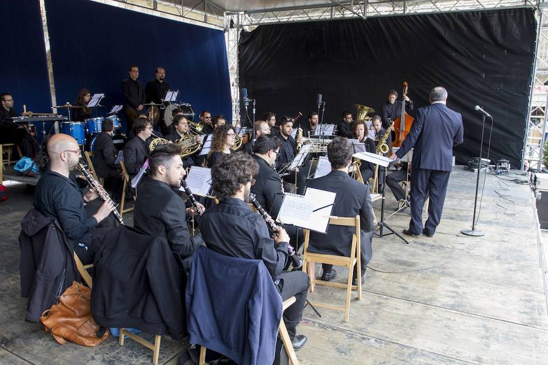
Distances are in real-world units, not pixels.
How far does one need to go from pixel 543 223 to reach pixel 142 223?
962 centimetres

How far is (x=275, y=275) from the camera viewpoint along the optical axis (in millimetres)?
2348

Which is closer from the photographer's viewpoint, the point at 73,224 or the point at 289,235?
the point at 73,224

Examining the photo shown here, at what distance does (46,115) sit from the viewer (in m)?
7.40

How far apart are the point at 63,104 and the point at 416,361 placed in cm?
867

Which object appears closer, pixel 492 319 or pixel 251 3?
pixel 492 319

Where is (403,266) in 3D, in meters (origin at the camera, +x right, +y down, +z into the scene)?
(1.30, 0.85, 4.25)

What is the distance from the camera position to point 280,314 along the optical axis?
2.20m

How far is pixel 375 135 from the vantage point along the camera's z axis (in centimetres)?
729

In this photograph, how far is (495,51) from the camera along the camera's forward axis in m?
9.56

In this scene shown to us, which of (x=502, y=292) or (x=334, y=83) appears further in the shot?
(x=334, y=83)

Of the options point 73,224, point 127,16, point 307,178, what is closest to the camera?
point 73,224

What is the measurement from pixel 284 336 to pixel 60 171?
1960mm

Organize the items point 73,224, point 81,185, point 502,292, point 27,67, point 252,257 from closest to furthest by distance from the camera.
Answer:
point 252,257
point 73,224
point 502,292
point 81,185
point 27,67

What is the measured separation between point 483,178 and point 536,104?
5.58 metres

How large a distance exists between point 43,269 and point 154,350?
914 millimetres

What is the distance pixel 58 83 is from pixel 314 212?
315 inches

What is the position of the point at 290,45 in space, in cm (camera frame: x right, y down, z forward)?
(49, -397, 1228)

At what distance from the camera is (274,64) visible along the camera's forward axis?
496 inches

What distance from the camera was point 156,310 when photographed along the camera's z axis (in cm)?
248

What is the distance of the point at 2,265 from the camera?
4113 mm

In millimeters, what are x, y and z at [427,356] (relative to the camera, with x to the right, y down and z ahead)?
(1013, 1150, 2801)

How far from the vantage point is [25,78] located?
8.41m
